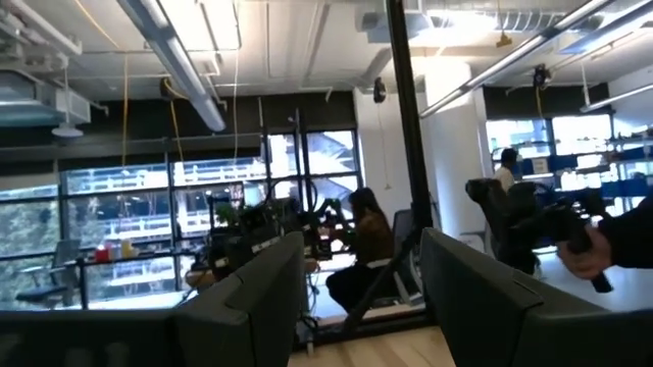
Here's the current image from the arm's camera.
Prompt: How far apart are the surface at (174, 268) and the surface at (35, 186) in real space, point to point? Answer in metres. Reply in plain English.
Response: Straight line: 2.09 meters.

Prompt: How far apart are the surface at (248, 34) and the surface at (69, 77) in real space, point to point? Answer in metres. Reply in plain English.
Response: Straight line: 2.30 meters.

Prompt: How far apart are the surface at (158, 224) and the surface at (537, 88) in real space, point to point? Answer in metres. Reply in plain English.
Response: Straight line: 5.84 meters.

